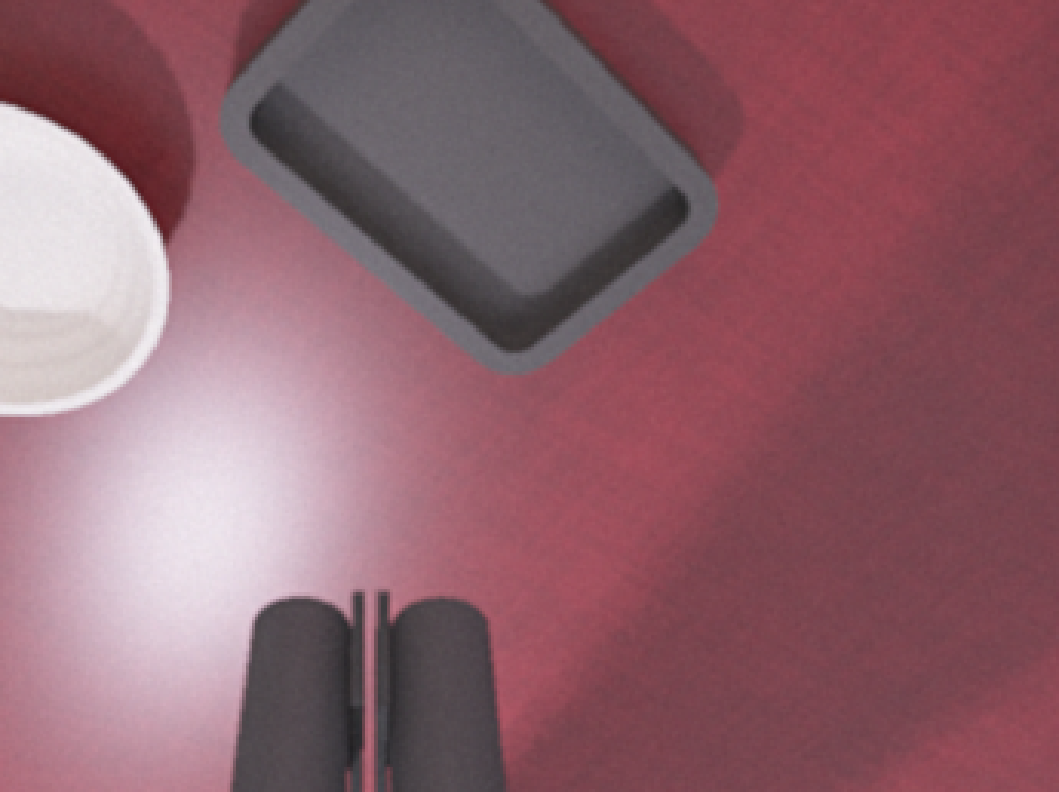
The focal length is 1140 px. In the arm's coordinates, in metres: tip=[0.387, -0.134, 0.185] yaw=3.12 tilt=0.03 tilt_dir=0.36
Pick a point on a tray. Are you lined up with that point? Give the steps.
Tray: at (465, 139)
Spot straight below the gripper: (393, 119)
Offset right in the image ≈ 0.016 m
Offset up in the image ≈ -0.005 m
Image right, in the arm's axes = (cos(yaw), sin(yaw)) = (cos(3.12), sin(3.12)) = (-1.000, 0.022)
Image up, in the arm's axes = (-sin(yaw), cos(yaw)) = (-0.022, -1.000)
Move = offset right · image right + offset up · image up = 0.016 · (-1.000, 0.022) + (-0.005) · (-0.022, -1.000) = (-0.016, 0.005) m
Target = tip + move = (0.387, -0.134) + (-0.016, 0.005) = (0.371, -0.129) m
Distance to move = √((-0.016)² + 0.005²) = 0.017 m
Lined up (within 0.02 m)? 0.017 < 0.02, so yes
